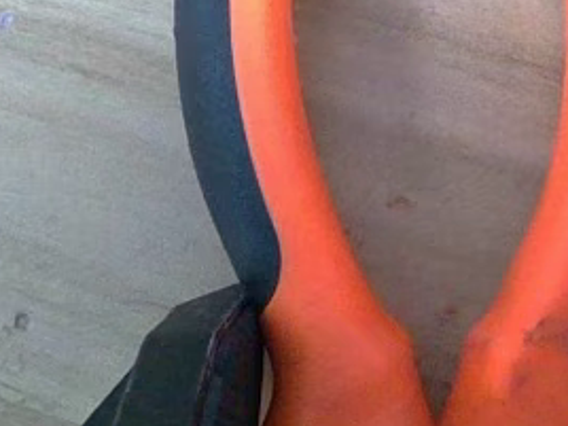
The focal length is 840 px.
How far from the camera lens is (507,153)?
0.342 feet

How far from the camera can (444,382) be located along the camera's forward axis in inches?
4.09

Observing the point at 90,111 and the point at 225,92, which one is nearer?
the point at 225,92

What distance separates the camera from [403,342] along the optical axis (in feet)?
0.290

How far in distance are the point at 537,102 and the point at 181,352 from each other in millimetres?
56

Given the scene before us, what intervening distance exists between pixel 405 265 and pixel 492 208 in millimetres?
13

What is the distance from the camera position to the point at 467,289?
4.09 inches

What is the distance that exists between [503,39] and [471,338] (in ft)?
0.131

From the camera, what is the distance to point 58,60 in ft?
0.370

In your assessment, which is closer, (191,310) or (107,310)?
(191,310)

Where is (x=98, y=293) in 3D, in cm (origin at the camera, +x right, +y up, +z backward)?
(-2.4, -1.1, -11.1)

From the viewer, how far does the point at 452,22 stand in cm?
10.6

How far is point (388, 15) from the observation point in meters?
0.107

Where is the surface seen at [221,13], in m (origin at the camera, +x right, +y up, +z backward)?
(-0.006, 0.020, -0.086)

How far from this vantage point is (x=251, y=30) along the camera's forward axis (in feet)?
0.281

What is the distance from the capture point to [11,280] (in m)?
0.112

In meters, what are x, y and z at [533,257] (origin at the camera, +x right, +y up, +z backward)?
(0.027, -0.005, -0.087)

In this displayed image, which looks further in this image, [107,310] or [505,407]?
[107,310]

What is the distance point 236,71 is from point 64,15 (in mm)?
38

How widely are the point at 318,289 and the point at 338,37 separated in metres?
0.037
